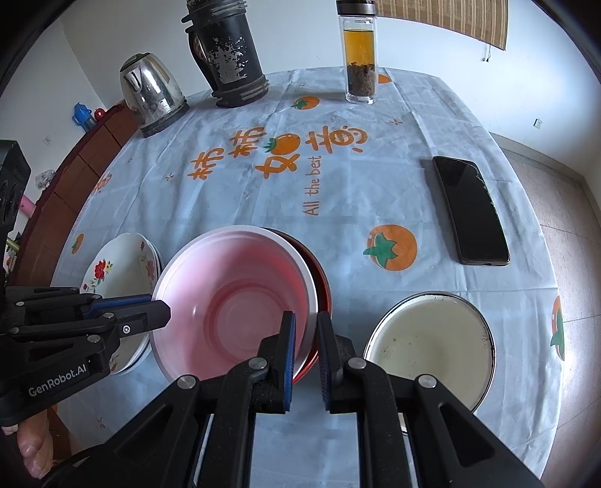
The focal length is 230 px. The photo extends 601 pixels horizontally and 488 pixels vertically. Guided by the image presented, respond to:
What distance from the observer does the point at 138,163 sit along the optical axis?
406 millimetres

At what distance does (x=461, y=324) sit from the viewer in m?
0.145

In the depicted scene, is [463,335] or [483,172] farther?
[483,172]

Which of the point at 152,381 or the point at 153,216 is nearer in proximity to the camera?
the point at 152,381

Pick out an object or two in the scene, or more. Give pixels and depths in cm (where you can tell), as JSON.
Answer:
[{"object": "white floral plate", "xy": [120, 270], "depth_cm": 23.7}, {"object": "black phone", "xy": [471, 210], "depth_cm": 21.7}, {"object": "tablecloth", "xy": [338, 195], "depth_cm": 25.9}, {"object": "glass tea bottle", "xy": [359, 56]}, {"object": "black jug", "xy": [229, 56]}, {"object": "steel kettle", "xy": [150, 94], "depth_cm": 38.2}]

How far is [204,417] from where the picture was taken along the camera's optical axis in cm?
6.1

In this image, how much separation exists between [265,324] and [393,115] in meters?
0.392

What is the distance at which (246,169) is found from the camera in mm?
306

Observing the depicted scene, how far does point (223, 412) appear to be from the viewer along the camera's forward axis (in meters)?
0.052

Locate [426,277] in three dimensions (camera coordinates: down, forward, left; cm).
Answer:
(1.9, 20.1, -12.0)

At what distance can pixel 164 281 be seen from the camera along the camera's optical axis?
0.469ft

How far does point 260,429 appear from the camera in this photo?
0.527ft

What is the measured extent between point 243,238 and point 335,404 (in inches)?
4.79

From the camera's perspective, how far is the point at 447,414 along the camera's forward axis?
50 mm

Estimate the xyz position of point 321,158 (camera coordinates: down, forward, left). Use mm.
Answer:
(-135, 293, -25)

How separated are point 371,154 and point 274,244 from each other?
22.3cm

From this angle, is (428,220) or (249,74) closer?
(428,220)

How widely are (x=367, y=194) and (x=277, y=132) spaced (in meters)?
0.199
